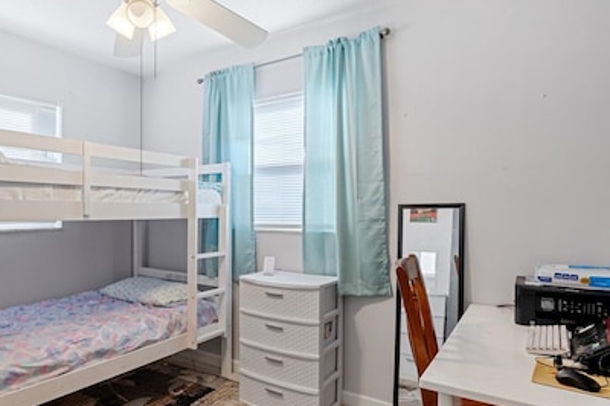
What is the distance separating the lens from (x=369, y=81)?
8.93ft

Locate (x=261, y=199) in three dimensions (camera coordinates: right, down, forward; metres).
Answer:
(-0.34, -0.03, 3.20)

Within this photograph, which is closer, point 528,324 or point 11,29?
point 528,324

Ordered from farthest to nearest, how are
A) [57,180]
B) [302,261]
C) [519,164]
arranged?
[302,261] > [519,164] > [57,180]

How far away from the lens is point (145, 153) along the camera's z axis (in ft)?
8.22

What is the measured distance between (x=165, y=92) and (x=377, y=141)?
1.95 m

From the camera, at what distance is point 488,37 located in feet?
8.25

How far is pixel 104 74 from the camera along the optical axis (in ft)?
11.4

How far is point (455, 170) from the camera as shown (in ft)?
8.48

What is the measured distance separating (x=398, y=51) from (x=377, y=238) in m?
1.12

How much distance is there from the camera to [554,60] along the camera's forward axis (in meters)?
2.37

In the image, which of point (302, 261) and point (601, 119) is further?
point (302, 261)

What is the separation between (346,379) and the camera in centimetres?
284

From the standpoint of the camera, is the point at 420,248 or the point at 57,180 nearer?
the point at 57,180

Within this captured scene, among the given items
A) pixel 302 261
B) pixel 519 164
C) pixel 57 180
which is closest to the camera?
pixel 57 180

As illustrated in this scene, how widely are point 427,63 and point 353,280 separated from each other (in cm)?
134

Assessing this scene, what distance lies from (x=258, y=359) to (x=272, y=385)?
0.18 m

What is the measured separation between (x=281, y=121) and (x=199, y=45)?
2.85 feet

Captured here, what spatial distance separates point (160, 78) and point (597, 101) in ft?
9.80

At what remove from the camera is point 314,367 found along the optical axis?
2540mm

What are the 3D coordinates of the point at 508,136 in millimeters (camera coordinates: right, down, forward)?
(1024, -341, 2461)

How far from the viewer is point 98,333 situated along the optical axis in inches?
87.4

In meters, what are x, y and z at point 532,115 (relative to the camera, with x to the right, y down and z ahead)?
(1.11, -0.44, 2.41)
